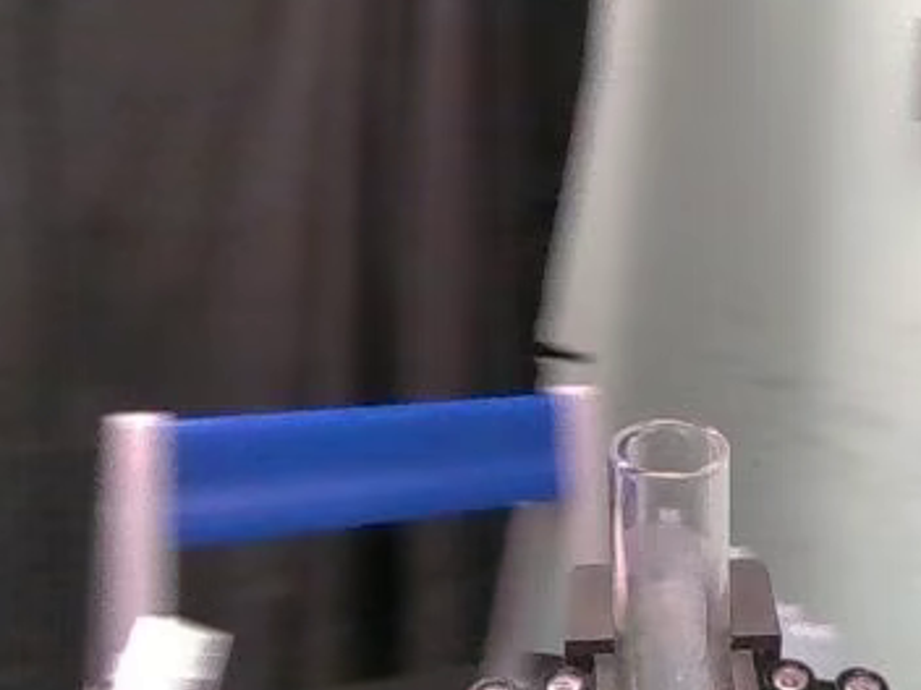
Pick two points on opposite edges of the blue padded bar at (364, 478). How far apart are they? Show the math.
True size: about 6.7 cm
Edge pixels: (360, 409), (368, 523)
Size in pixels = sqrt((368 - 360)^2 + (523 - 409)^2) = 114 px
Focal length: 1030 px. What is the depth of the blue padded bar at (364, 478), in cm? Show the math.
Distance from the camera = focal length * true size / size in pixels = 1030 * 6.7 / 114 = 60.5 cm
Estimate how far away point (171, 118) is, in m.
1.179
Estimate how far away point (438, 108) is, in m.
1.153
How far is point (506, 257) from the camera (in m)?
1.175
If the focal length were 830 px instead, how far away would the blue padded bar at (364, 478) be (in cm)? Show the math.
Distance from the camera = focal length * true size / size in pixels = 830 * 6.7 / 114 = 48.8 cm
